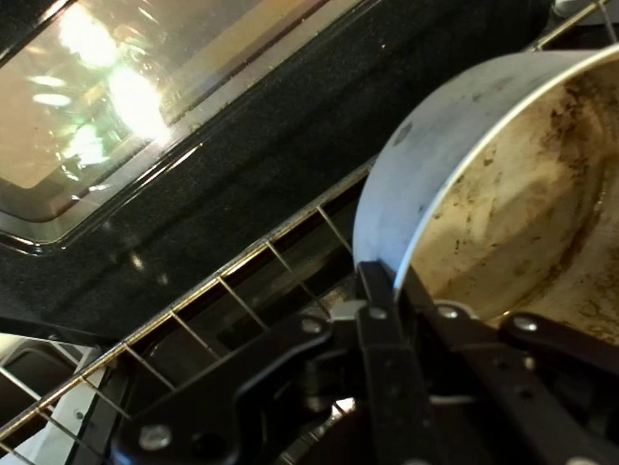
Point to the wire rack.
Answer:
(219,279)

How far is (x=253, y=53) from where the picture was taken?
0.390 metres

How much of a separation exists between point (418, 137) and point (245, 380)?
10.5 cm

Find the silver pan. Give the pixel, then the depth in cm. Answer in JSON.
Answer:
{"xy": [433, 141], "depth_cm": 15.3}

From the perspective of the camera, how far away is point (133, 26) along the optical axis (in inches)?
13.26

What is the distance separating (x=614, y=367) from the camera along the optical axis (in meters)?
0.104

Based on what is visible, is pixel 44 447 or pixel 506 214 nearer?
pixel 506 214

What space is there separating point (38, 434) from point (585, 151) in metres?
0.587

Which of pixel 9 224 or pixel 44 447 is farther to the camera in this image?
pixel 44 447

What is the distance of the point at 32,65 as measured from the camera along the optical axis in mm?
321

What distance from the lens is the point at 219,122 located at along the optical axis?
1.264ft

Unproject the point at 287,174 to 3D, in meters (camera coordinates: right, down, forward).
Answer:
(-0.022, -0.057, 0.471)

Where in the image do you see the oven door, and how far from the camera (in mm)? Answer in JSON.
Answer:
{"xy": [273, 155], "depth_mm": 441}

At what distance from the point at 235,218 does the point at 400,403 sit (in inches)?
16.27

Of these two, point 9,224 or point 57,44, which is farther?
point 9,224

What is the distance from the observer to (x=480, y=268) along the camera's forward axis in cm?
23.8

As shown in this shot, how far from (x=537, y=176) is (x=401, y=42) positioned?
233 millimetres

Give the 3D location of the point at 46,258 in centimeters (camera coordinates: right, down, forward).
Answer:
(-23.0, 2.3, 40.9)

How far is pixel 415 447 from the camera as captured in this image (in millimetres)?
73

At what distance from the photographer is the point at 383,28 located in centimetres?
38.6
